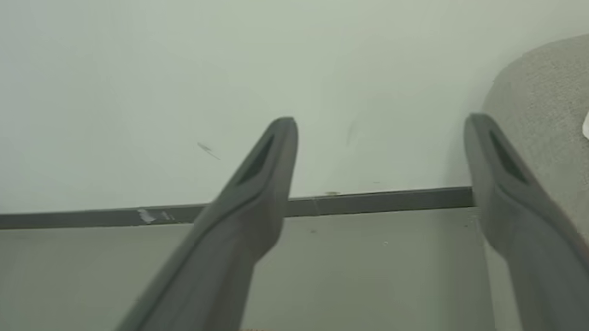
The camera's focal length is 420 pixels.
Which is farther from the spot the photo was taken from, the dark baseboard at pixel (367,202) or the grey floor at pixel (24,297)?
(A) the grey floor
(B) the dark baseboard
A
Which lies at the greater depth: pixel (24,308) or pixel (414,234)?
(A) pixel (414,234)
(B) pixel (24,308)
B
What's the distance to pixel (489,148) from the camera position?
(A) 9 cm
(B) 16 cm
(C) 28 cm
(D) 5 cm
A
Estimate the distance between the camera and pixel (2,105).
(A) 78 cm
(B) 143 cm
A
